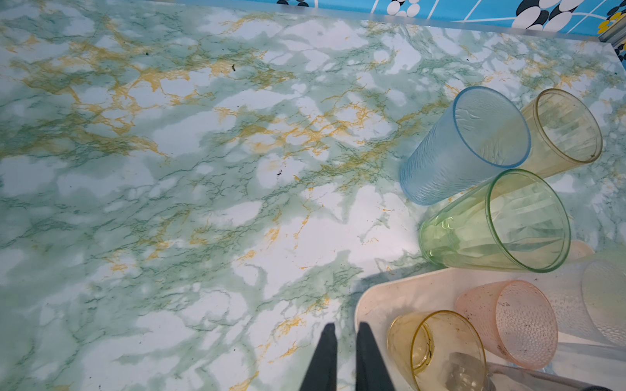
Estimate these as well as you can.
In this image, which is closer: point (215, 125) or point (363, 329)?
point (363, 329)
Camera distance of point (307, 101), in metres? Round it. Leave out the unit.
0.37
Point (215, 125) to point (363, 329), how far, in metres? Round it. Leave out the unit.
0.32
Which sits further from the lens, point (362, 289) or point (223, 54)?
point (223, 54)
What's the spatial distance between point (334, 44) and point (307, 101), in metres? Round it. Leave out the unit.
0.11
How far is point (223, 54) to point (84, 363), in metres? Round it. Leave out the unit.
0.35
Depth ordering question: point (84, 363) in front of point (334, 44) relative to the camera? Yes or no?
yes
